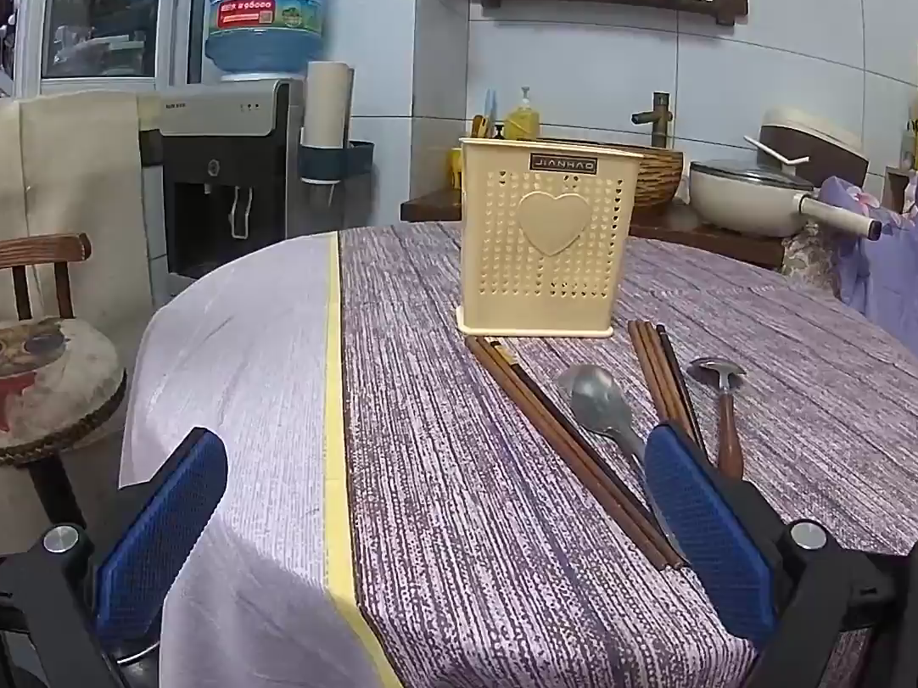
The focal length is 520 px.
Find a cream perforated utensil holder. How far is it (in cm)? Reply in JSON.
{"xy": [545, 210], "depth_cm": 38.9}
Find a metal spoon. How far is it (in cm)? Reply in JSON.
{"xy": [596, 401], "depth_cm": 29.4}
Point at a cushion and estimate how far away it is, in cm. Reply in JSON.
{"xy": [21, 390], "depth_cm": 44.1}
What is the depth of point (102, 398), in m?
0.495
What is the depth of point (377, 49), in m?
1.072
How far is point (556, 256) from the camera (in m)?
0.404
